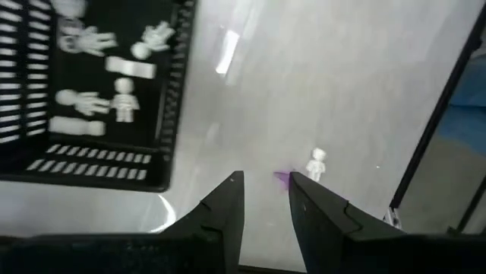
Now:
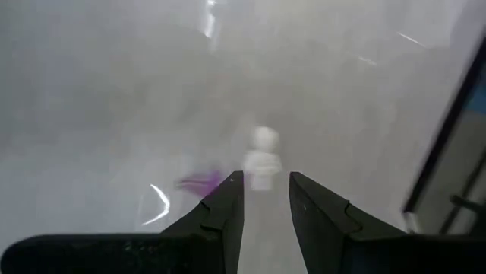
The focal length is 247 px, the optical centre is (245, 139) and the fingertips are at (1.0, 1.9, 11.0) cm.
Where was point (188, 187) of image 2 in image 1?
[280, 178]
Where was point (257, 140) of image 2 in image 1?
[315, 154]
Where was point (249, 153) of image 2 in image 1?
[310, 161]
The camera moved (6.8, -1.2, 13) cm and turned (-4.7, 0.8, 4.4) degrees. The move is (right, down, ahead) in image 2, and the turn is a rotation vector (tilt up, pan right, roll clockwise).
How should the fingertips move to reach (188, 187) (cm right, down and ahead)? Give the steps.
In image 1: (280, 178)
Lens distortion: small
Without the rotation = (280, 178) rotated by (4.7, -0.8, -4.4) degrees = (278, 155)
Shift in x = 278 - 188 = 90 px
Pixels from centre = 278 - 245 = 33 px
Depth = (focal length × move right - pixels from centre × move ahead) / shift = (247 × 6.8 - 33 × 13) / 90 = (1679.6 - 429) / 90 = 1250.6 / 90 = 13.9 cm
Right of the camera = (x - centre x) × depth / focal length = (188 - 245) × 13.9 / 247 = -3.2 cm
Down from the camera = (y - centre y) × depth / focal length = (187 - 139) × 13.9 / 247 = 2.7 cm
Offset = (right, down, depth) - fingertips = (-3.2, 2.7, 13.9) - (1.0, 1.9, 11.0) = (-4.2, 0.8, 2.9) cm
Between the fingers? no
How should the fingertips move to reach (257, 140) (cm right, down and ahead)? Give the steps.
In image 1: (315, 154)
Lens distortion: small
Without the rotation = (315, 154) rotated by (4.7, -0.8, -4.4) degrees = (311, 128)
Shift in x = 311 - 257 = 54 px
Pixels from centre = 311 - 245 = 66 px
Depth = (focal length × move right - pixels from centre × move ahead) / shift = (247 × 6.8 - 66 × 13) / 54 = (1679.6 - 858) / 54 = 821.6 / 54 = 15.2 cm
Right of the camera = (x - centre x) × depth / focal length = (257 - 245) × 15.2 / 247 = 0.7 cm
Down from the camera = (y - centre y) × depth / focal length = (140 - 139) × 15.2 / 247 = 0.1 cm
Offset = (right, down, depth) - fingertips = (0.7, 0.1, 15.2) - (1.0, 1.9, 11.0) = (-0.3, -1.8, 4.2) cm
Between the fingers? no
